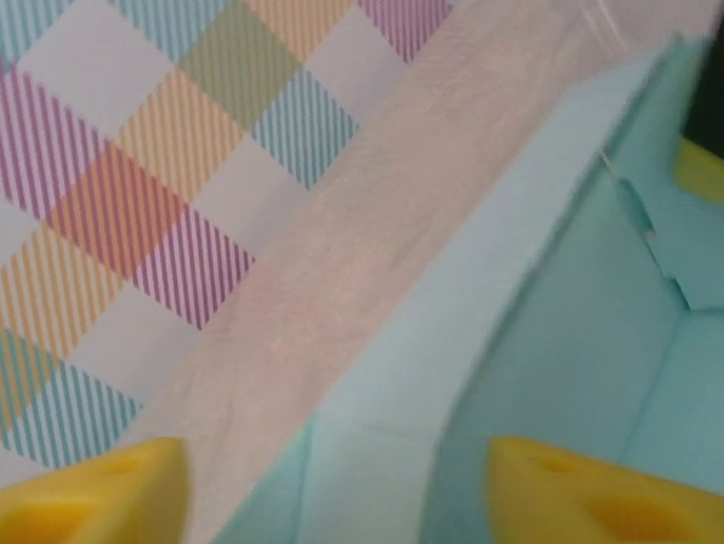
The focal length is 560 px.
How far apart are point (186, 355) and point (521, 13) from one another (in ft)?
1.385

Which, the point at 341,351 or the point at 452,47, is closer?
the point at 341,351

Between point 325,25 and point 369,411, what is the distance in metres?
0.513

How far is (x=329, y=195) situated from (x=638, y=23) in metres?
0.271

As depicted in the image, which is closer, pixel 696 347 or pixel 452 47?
pixel 696 347

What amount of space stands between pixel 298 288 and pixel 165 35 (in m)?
0.247

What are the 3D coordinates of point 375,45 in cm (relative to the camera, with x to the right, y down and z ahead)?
(1.4, -23.5, 57.5)

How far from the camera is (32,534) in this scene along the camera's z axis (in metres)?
0.071

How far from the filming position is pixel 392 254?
1.307 ft

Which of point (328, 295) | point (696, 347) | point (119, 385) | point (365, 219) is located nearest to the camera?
point (696, 347)

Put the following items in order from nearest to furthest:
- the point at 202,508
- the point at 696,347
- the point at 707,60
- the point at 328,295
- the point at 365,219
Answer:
the point at 707,60 → the point at 696,347 → the point at 202,508 → the point at 328,295 → the point at 365,219

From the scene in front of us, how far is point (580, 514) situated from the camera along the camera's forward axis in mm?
68

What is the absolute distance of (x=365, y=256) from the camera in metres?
0.417

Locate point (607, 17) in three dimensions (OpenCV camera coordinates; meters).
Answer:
(0.174, -0.180, 0.400)

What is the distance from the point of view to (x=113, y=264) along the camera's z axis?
485 mm

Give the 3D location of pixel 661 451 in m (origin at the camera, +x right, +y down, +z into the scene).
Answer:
(0.103, 0.061, 0.199)

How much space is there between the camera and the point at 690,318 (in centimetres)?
21.9

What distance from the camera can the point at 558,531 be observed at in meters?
0.066

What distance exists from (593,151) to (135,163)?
43.2 centimetres

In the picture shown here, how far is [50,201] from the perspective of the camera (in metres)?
0.448

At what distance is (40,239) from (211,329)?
162 millimetres

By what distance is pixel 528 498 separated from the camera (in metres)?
0.075
